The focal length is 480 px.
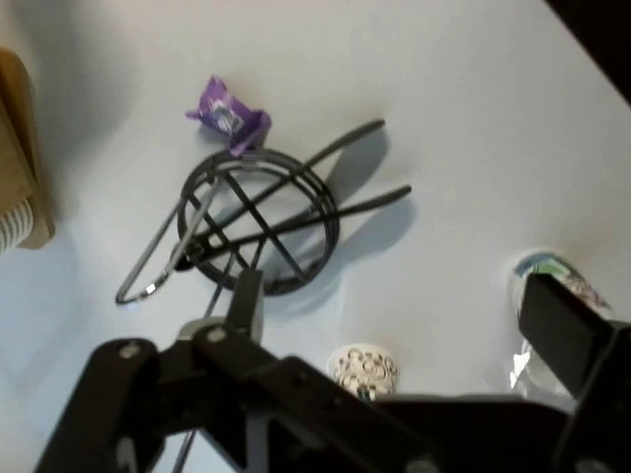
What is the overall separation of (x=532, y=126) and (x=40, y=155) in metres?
0.48

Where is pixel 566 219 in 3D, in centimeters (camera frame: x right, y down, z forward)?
(24.3, -1.6, 47.5)

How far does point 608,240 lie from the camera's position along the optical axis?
48.2 cm

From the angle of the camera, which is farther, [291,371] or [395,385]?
[395,385]

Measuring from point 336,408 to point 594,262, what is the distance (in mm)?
494

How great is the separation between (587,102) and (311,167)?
245mm

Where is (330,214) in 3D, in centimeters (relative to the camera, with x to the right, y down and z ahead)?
(1.5, -2.2, 47.4)

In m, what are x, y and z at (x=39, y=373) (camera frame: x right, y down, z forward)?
(-0.392, 0.194, 0.671)

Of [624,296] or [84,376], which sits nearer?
[84,376]

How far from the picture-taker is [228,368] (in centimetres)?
10.2

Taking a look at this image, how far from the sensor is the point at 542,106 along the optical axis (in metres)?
0.43

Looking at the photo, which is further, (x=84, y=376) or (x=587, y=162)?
(x=587, y=162)

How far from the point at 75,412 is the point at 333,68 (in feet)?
1.27

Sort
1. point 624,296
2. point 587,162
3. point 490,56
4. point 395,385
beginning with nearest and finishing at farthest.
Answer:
point 490,56 < point 587,162 < point 624,296 < point 395,385

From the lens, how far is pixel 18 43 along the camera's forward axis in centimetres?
43.8

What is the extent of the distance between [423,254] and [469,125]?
141mm

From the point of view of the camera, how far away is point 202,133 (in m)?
0.47

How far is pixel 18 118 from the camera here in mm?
460

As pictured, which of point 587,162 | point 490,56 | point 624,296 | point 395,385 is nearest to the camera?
point 490,56

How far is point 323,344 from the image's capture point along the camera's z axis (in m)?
0.58

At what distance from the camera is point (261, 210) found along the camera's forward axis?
1.626 ft

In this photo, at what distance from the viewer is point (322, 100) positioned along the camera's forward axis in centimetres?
44.0

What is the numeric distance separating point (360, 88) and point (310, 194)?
108 millimetres
